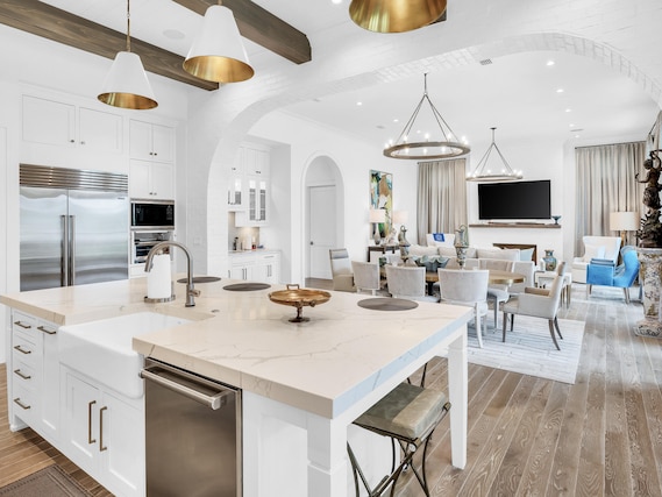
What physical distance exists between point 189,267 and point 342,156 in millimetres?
6485

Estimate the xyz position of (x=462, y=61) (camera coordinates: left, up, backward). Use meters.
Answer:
(-1.12, 1.59, -3.43)

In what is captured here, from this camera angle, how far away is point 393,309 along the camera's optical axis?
2020 mm

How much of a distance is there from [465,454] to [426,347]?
42.2 inches

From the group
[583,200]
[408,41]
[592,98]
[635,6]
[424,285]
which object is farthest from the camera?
[583,200]

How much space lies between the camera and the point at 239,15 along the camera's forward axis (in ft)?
10.8

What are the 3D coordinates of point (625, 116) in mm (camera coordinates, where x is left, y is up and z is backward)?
(-5109, 2282, -7049)

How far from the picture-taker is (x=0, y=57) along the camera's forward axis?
362 centimetres

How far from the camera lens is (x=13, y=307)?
2.40m

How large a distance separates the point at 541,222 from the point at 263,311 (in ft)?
29.1

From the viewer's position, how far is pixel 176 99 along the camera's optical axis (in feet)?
16.9

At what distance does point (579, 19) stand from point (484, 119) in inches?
183

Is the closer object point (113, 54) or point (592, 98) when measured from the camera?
point (113, 54)

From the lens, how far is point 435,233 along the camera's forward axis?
34.3 feet

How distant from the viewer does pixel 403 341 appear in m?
1.51

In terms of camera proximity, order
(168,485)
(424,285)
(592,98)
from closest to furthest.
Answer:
(168,485) → (424,285) → (592,98)

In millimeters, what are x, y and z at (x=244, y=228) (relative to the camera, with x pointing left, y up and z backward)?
(1562, 357, -7265)

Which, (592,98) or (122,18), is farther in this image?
(592,98)

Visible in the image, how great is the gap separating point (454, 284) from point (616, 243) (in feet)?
18.1

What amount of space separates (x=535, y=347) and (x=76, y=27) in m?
5.40

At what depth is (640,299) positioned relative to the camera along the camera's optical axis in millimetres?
6867

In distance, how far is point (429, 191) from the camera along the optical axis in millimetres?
10810
